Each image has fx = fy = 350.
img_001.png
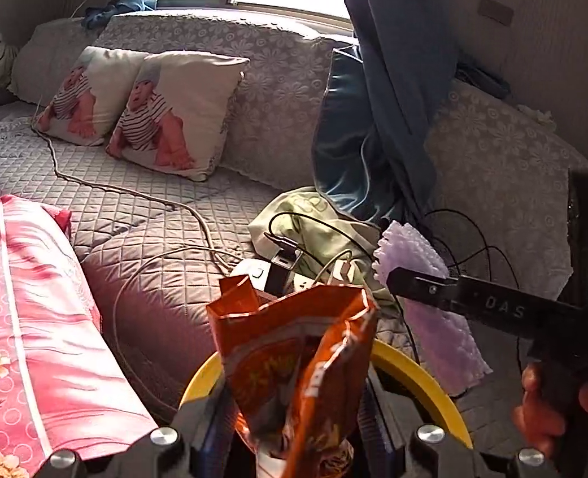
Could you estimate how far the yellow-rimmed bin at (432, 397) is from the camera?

12.2 inches

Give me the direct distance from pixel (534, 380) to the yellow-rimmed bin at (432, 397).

7.2 inches

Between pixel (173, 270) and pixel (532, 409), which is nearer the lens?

Pixel (532, 409)

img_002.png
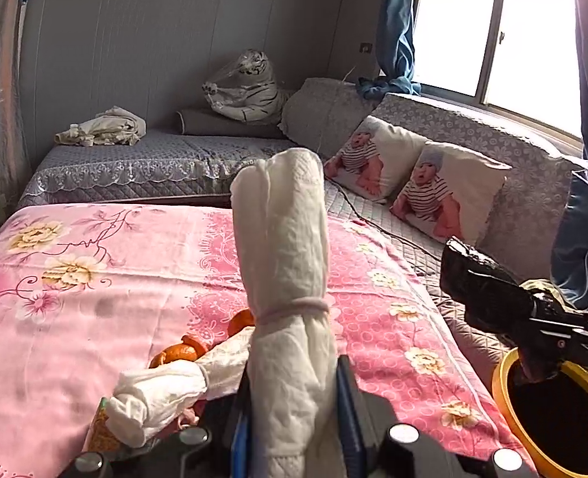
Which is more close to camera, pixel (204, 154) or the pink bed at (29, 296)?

The pink bed at (29, 296)

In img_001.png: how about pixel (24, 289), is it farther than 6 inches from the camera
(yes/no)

Yes

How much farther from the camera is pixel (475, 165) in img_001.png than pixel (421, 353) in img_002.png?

17.1 inches

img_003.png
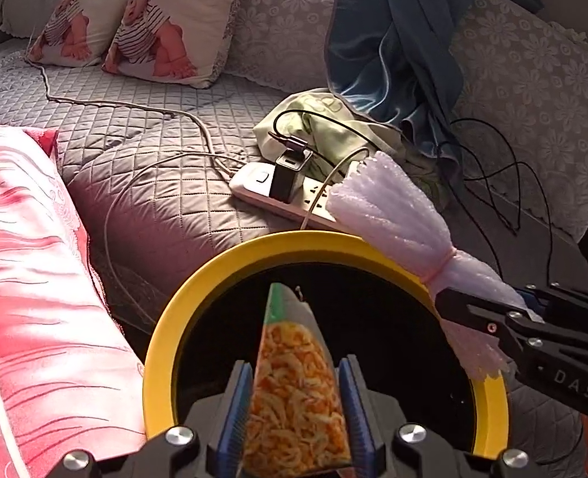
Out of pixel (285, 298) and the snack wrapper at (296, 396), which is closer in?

The snack wrapper at (296, 396)

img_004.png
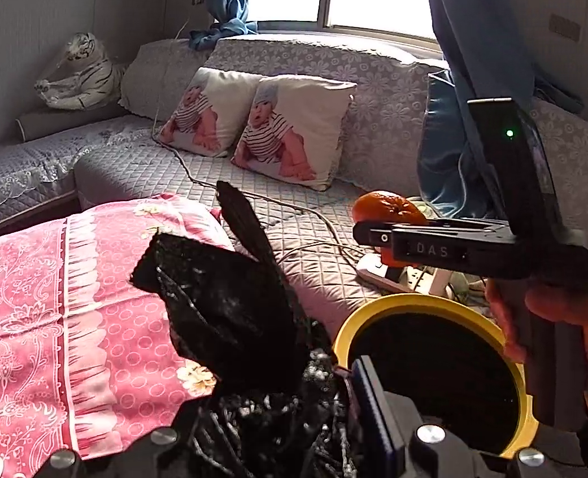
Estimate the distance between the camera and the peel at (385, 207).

10.0 inches

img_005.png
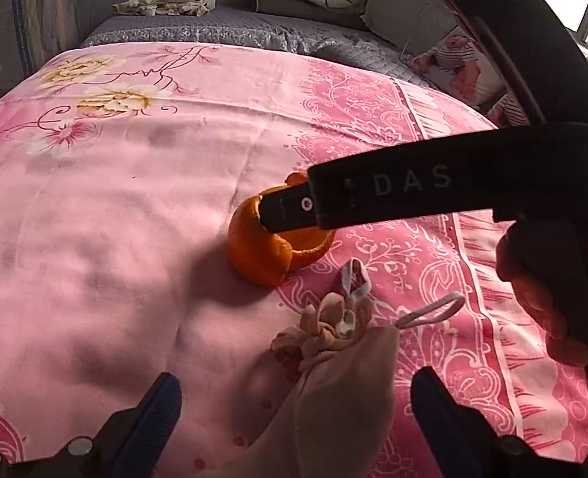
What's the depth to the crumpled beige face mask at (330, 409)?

4.1 inches

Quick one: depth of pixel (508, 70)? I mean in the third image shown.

25.0 inches

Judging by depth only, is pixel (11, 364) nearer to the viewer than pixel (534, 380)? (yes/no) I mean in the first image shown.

No

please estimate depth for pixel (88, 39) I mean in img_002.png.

65.6 inches

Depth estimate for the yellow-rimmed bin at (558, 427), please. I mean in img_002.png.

15.7 inches

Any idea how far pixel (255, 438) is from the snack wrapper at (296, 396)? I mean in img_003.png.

0.7 inches

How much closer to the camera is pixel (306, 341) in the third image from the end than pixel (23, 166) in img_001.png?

24.9 inches

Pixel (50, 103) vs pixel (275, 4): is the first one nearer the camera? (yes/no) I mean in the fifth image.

Yes

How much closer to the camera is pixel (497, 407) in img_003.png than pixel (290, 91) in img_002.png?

86.7 inches

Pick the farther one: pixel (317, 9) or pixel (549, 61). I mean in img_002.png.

Pixel (317, 9)

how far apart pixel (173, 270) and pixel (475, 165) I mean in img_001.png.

29.8 inches

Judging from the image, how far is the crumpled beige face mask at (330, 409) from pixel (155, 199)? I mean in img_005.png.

6.4 inches

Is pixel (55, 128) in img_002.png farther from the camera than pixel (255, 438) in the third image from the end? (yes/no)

Yes

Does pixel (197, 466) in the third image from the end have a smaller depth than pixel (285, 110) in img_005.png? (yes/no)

Yes

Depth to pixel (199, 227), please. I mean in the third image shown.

16.8 inches

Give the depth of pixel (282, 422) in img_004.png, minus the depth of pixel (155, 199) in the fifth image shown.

-4.7 inches

